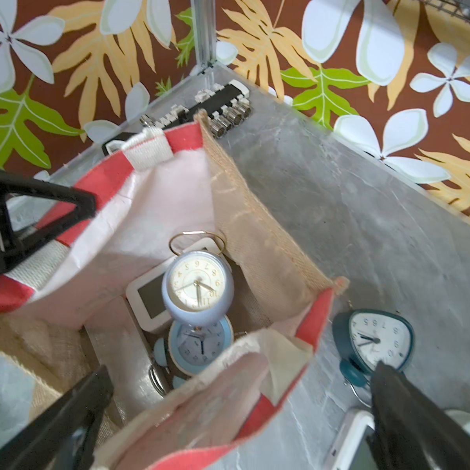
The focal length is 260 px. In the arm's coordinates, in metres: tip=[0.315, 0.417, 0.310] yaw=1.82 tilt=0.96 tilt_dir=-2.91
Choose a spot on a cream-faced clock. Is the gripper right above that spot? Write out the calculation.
Cream-faced clock: at (196, 285)
Spot straight below the gripper: (228, 385)
Offset right in the image ≈ -0.041 m
Offset up in the image ≈ 0.096 m
Image right, in the arm's axes = (cos(yaw), sin(yaw)) = (cos(1.82), sin(1.82)) = (-0.247, 0.969)
Image up, in the arm's axes = (-sin(yaw), cos(yaw)) = (-0.969, -0.247)
Move = offset right × image right + offset up × image up = -0.041 × (-0.247, 0.969) + 0.096 × (-0.969, -0.247) = (-0.083, -0.063) m
New position = tip + move = (0.315, 0.417) + (-0.083, -0.063) = (0.232, 0.354) m
Distance to move = √((-0.083)² + (-0.063)²) = 0.104 m
Lined up (within 0.02 m)? 0.104 ≥ 0.02, so no
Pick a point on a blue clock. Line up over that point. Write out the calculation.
Blue clock: at (199, 346)
Spot straight below the gripper: (228, 385)
Offset right in the image ≈ -0.037 m
Offset up in the image ≈ 0.039 m
Image right, in the arm's axes = (cos(yaw), sin(yaw)) = (cos(1.82), sin(1.82)) = (-0.247, 0.969)
Image up, in the arm's axes = (-sin(yaw), cos(yaw)) = (-0.969, -0.247)
Move = offset right × image right + offset up × image up = -0.037 × (-0.247, 0.969) + 0.039 × (-0.969, -0.247) = (-0.029, -0.045) m
New position = tip + move = (0.315, 0.417) + (-0.029, -0.045) = (0.286, 0.372) m
Distance to move = √((-0.029)² + (-0.045)²) = 0.054 m
Lined up before the move (within 0.02 m)? 0.054 ≥ 0.02, so no
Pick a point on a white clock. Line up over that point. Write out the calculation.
White clock: at (147, 299)
Spot straight below the gripper: (228, 385)
Offset right in the image ≈ -0.112 m
Offset up in the image ≈ 0.094 m
Image right, in the arm's axes = (cos(yaw), sin(yaw)) = (cos(1.82), sin(1.82)) = (-0.247, 0.969)
Image up, in the arm's axes = (-sin(yaw), cos(yaw)) = (-0.969, -0.247)
Move = offset right × image right + offset up × image up = -0.112 × (-0.247, 0.969) + 0.094 × (-0.969, -0.247) = (-0.063, -0.132) m
New position = tip + move = (0.315, 0.417) + (-0.063, -0.132) = (0.252, 0.285) m
Distance to move = √((-0.063)² + (-0.132)²) = 0.146 m
Lined up before the move (within 0.02 m)? 0.146 ≥ 0.02, so no
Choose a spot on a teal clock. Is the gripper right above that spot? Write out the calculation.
Teal clock: at (375, 340)
Spot straight below the gripper: (228, 385)
Offset right in the image ≈ 0.187 m
Offset up in the image ≈ 0.049 m
Image right, in the arm's axes = (cos(yaw), sin(yaw)) = (cos(1.82), sin(1.82)) = (-0.247, 0.969)
Image up, in the arm's axes = (-sin(yaw), cos(yaw)) = (-0.969, -0.247)
Move = offset right × image right + offset up × image up = 0.187 × (-0.247, 0.969) + 0.049 × (-0.969, -0.247) = (-0.094, 0.169) m
New position = tip + move = (0.315, 0.417) + (-0.094, 0.169) = (0.221, 0.586) m
Distance to move = √((-0.094)² + 0.169²) = 0.193 m
Lined up (within 0.02 m)? 0.193 ≥ 0.02, so no
